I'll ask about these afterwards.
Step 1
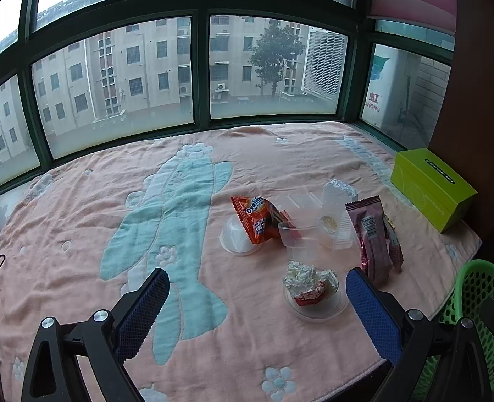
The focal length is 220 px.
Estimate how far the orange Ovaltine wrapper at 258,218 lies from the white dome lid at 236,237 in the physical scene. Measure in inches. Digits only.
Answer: 2.5
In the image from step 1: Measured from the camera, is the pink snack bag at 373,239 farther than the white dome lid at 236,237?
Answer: No.
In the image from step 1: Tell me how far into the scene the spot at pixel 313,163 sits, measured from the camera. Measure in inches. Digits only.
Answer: 21.1
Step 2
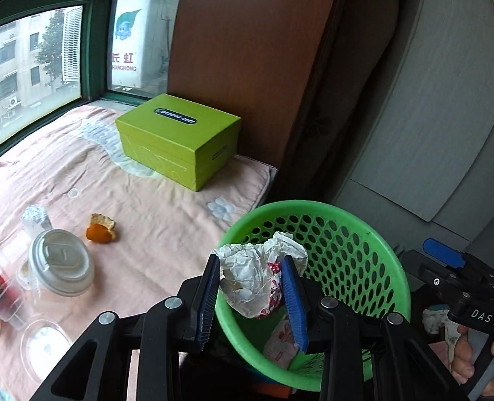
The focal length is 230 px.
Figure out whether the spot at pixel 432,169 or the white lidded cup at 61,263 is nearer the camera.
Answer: white lidded cup at 61,263
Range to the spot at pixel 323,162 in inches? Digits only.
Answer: 30.7
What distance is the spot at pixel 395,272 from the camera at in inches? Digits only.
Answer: 10.6
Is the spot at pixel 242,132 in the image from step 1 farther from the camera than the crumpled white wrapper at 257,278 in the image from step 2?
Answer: Yes.
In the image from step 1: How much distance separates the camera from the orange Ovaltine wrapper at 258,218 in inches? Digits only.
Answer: 12.0
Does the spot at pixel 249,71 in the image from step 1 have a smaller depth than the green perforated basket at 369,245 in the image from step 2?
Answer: No.
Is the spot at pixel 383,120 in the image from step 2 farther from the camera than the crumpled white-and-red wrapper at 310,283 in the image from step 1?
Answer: Yes.
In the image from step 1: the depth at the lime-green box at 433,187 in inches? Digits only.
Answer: 13.5
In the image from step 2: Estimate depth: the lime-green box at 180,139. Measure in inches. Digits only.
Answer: 13.1
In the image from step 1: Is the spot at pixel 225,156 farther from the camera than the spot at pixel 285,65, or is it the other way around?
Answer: spot at pixel 285,65
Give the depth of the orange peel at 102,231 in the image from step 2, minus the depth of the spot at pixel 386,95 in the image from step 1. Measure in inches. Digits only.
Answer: -23.2
